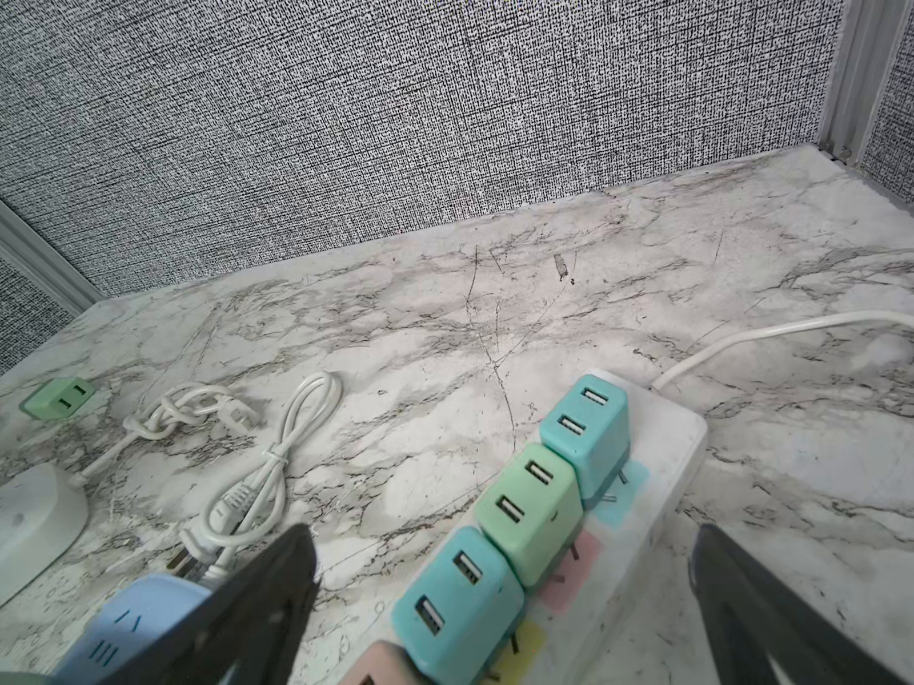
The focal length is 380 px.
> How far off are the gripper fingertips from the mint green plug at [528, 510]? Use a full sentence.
The mint green plug at [528, 510] lies roughly 58 mm from the fingertips.
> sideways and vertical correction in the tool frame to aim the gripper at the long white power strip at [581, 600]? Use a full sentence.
Aligning the claw with the long white power strip at [581, 600] in the end effector's frame takes 31 mm right and 82 mm down.
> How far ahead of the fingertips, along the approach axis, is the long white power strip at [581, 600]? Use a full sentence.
Along where the gripper points, the separation between its tips and the long white power strip at [581, 600] is 37 mm.
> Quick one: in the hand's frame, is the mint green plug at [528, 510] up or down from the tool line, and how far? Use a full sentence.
The up/down offset of the mint green plug at [528, 510] from the tool axis, in the gripper's frame, is 38 mm down.
